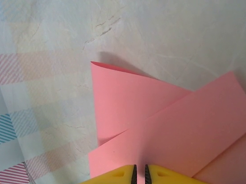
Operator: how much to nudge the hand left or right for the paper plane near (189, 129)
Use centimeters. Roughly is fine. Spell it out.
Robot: Right: two centimetres
